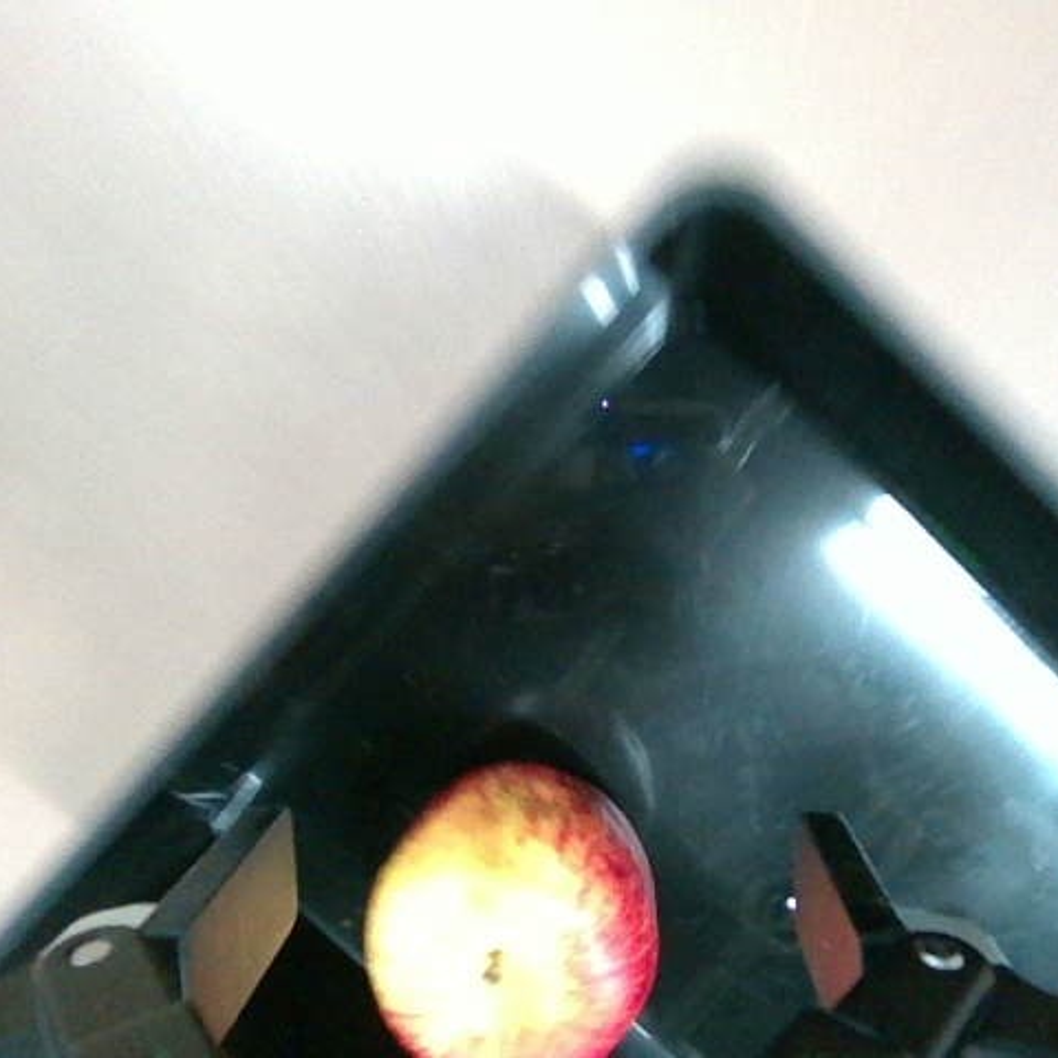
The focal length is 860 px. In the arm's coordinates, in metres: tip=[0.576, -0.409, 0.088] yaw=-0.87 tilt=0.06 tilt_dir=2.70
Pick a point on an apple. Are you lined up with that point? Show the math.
Apple: at (514, 909)
Where the gripper would land: (579, 711)
Error right in the picture ~ -0.011 m
Error up in the picture ~ -0.027 m
Picture right, in the arm's axes = (cos(yaw), sin(yaw)) = (cos(-0.87), sin(-0.87)) = (0.645, -0.764)
Picture up, in the arm's axes = (-sin(yaw), cos(yaw)) = (0.764, 0.645)
Move = error right * picture right + error up * picture up = -0.011 * (0.645, -0.764) + (-0.027) * (0.764, 0.645) = (-0.028, -0.009) m
New position = tip + move = (0.576, -0.409) + (-0.028, -0.009) = (0.548, -0.418) m
Distance to move = sqrt((-0.028)**2 + (-0.009)**2) = 0.029 m
Lined up (within 0.02 m)? 0.029 >= 0.02, so no
